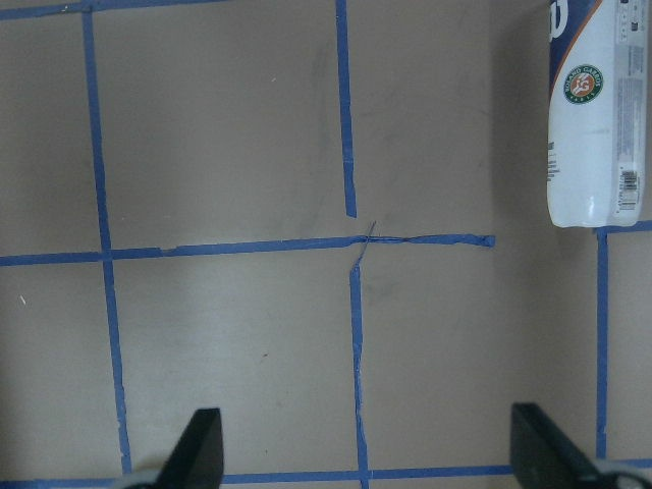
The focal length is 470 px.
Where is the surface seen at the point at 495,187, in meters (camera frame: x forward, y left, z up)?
(0.450, -0.160, 0.056)

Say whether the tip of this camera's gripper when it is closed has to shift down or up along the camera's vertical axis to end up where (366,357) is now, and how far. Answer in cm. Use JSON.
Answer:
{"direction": "down", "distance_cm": 5.2}

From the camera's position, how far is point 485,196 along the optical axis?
451mm

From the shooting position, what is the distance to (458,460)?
47.8 cm

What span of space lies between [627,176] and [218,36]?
1.235 feet

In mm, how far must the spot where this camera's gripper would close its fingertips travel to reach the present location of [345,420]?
339

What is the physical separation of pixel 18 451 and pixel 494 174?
0.561 m

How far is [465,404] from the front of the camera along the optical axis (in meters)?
0.472

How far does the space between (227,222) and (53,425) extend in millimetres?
282

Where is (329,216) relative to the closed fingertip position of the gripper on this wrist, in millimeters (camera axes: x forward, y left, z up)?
(297, 10, 87)

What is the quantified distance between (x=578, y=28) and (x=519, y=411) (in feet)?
1.163

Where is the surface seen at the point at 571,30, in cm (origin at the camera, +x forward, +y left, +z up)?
(38.0, -19.6, 17.5)

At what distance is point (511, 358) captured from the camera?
46.6 cm

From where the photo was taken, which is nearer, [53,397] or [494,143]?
[494,143]

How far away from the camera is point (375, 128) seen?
44.8cm

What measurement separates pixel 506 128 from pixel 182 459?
42.0cm

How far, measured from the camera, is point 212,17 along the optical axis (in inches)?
17.41

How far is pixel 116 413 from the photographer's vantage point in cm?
48.5

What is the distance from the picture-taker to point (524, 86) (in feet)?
1.444

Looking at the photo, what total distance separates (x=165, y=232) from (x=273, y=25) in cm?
22.2

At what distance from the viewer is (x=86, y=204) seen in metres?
0.464

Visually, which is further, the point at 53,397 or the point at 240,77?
the point at 53,397

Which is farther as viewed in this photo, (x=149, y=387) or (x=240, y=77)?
(x=149, y=387)

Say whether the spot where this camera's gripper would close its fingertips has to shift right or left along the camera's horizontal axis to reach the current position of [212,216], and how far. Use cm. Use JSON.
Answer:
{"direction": "left", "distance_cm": 12.4}

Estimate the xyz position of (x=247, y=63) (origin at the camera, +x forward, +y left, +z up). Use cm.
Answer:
(44.6, 7.6, 17.2)
